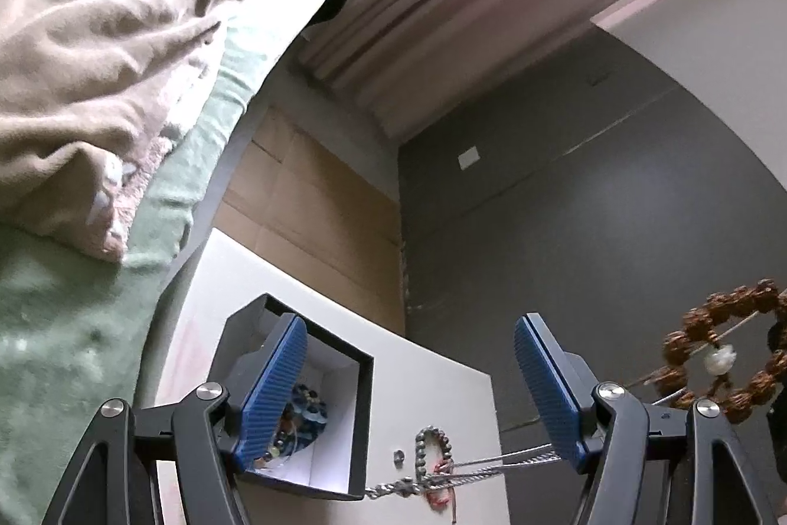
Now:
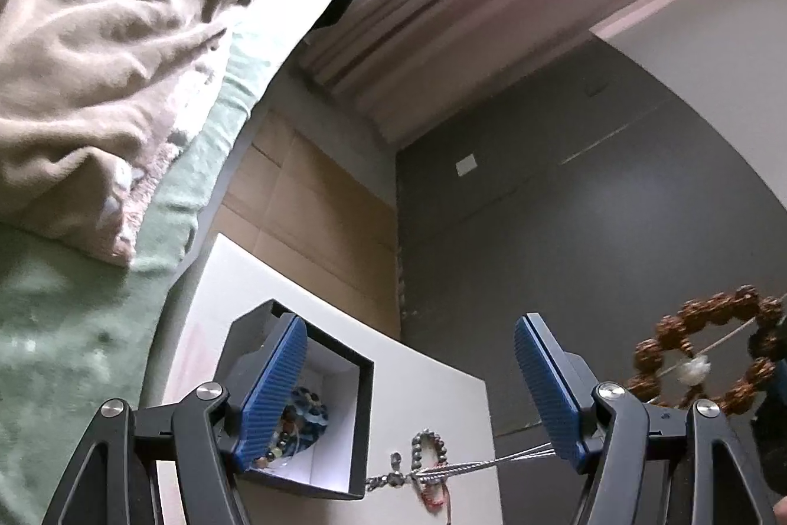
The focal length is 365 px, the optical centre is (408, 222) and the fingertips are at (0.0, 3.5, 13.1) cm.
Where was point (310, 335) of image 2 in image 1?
[310, 332]
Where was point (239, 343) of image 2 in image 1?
[236, 340]
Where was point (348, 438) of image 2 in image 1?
[347, 436]
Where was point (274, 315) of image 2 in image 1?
[272, 312]
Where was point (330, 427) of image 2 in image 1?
[329, 425]
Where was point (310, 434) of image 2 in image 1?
[308, 433]
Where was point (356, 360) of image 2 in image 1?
[356, 356]
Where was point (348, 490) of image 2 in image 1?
[347, 491]
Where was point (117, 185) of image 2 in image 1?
[107, 180]
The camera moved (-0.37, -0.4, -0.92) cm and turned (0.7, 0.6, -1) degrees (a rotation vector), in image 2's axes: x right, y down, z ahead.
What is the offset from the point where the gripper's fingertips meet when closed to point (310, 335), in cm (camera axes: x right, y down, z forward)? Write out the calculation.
Match in image 1: (310, 332)
Lens distortion: small
Corrected for the turn = (310, 332) rotated by (-0.7, -0.6, 1) degrees = (304, 335)
Disparity in x = 304 - 310 = -6 px, too small to triangulate
Estimated depth ≈ 24.7 cm
Right of the camera ≈ -7.0 cm
Down from the camera ≈ 8.1 cm
From the fingertips = (right, down, depth) - fingertips = (-7.0, 8.1, 24.7) - (0.0, 3.5, 13.1) = (-7.0, 4.6, 11.6) cm
Would the fingertips close on that exact spot? no
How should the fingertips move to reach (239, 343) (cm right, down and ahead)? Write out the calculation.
Match in image 1: (236, 340)
Lens distortion: too large to triangulate
Estimated depth ≈ 21.4 cm
Right of the camera ≈ -11.2 cm
Down from the camera ≈ 8.0 cm
From the fingertips = (right, down, depth) - fingertips = (-11.2, 8.0, 21.4) - (0.0, 3.5, 13.1) = (-11.2, 4.5, 8.3) cm
Would the fingertips close on that exact spot? no
